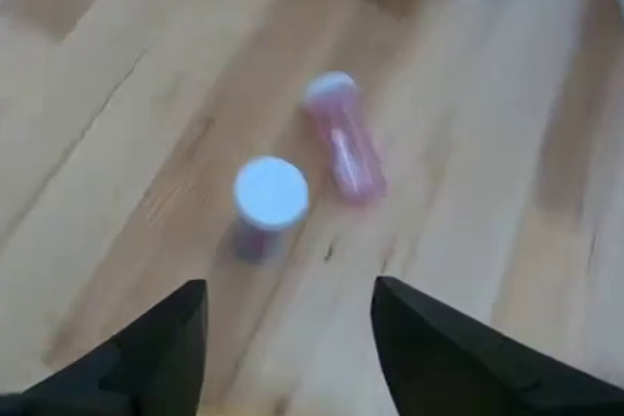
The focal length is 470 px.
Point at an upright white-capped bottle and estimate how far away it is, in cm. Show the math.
Position in the image: (270, 196)
Edges: (236, 208), (306, 211)
Span in the image = sqrt((306 - 236)**2 + (211 - 208)**2) = 70 px
Physical span ~ 2.5 cm
Depth = focal length * physical span / span in the image = 470 * 2.5 / 70 = 16.8 cm
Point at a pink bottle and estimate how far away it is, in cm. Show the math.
Position in the image: (346, 151)
Edges: (323, 74), (365, 201)
Span in the image = sqrt((365 - 323)**2 + (201 - 74)**2) = 134 px
Physical span ~ 6.6 cm
Depth = focal length * physical span / span in the image = 470 * 6.6 / 134 = 23.1 cm
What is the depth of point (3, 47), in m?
0.26
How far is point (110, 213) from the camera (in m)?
0.23
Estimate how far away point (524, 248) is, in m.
0.23
